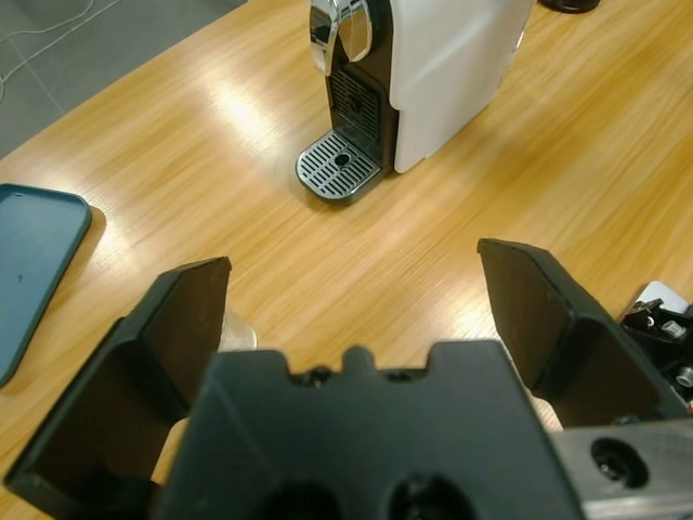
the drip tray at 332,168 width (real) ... 3.4 inches.
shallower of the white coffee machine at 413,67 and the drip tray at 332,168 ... The white coffee machine.
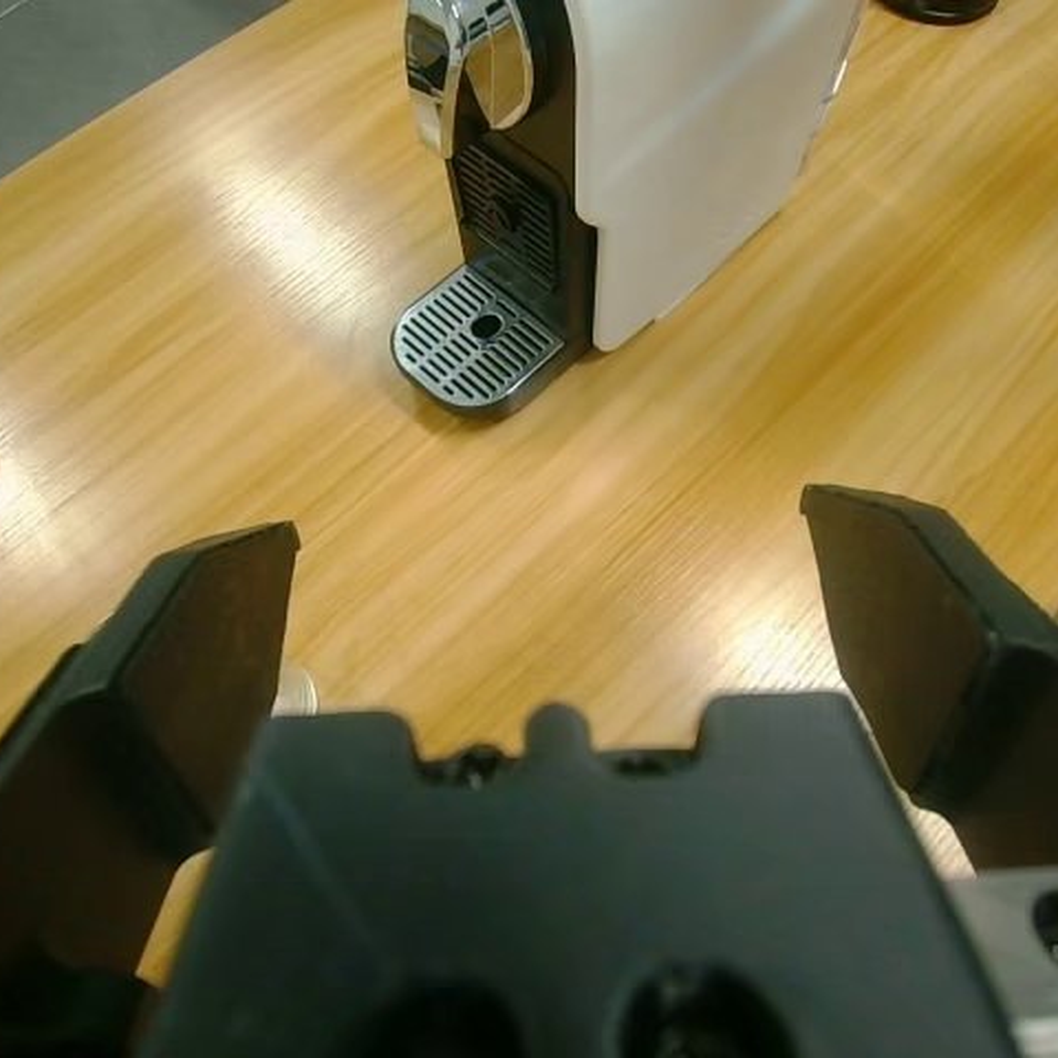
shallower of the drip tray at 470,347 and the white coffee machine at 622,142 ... The white coffee machine.
